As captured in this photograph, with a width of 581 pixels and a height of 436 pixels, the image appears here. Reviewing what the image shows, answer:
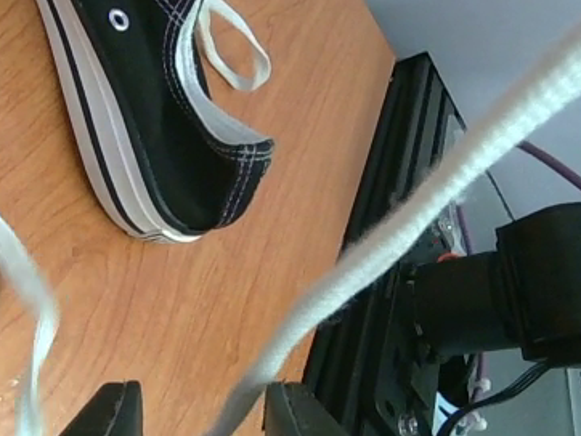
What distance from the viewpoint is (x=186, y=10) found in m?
0.246

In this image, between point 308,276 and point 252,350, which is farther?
point 308,276

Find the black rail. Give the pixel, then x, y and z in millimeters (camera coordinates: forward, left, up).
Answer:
(374, 180), at (477, -61, 28)

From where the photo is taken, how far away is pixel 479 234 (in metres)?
0.632

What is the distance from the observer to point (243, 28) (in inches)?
12.66

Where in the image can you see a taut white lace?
(448, 193)

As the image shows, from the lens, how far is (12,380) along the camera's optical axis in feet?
0.631

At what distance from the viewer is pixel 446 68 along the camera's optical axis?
668mm

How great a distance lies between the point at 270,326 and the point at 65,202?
0.132m

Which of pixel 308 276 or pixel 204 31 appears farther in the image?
pixel 308 276

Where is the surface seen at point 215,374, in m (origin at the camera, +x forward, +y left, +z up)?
(0.275, 0.033, -0.068)

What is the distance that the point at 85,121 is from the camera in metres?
0.231

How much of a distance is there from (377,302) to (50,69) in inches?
9.99

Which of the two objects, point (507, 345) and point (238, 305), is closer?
point (238, 305)

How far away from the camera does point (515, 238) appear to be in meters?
0.389

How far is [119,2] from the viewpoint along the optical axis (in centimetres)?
23.5

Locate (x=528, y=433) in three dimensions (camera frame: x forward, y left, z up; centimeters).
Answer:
(60.2, -21.1, -19.3)

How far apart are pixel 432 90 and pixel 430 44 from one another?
0.051 m

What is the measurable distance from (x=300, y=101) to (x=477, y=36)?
1.005 feet
